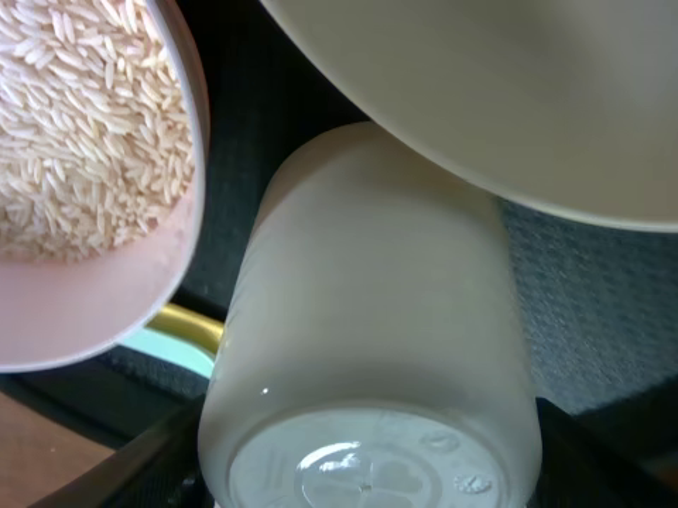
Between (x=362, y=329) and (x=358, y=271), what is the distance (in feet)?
0.04

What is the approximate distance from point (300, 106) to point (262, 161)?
0.067 ft

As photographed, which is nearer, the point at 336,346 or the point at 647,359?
the point at 336,346

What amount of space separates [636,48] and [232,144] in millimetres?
108

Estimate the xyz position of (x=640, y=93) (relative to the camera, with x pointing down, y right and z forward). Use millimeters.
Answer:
(-37, 70, 101)

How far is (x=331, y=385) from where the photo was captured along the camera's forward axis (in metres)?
0.07

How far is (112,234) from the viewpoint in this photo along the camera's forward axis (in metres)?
0.14

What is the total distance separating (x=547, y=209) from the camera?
0.08m

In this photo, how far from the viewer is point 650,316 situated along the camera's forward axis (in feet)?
0.53

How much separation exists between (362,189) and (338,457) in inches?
2.01

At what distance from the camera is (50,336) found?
0.12 meters

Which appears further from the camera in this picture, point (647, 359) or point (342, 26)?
point (647, 359)

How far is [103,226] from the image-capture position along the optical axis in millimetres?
136

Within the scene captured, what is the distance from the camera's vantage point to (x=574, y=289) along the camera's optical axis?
157 millimetres

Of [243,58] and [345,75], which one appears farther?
[243,58]

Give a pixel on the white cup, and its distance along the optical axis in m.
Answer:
(373, 352), 0.069 m

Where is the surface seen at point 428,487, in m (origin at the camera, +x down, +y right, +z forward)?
(0.038, 0.015, 0.073)

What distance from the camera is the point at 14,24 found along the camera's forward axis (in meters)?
0.11
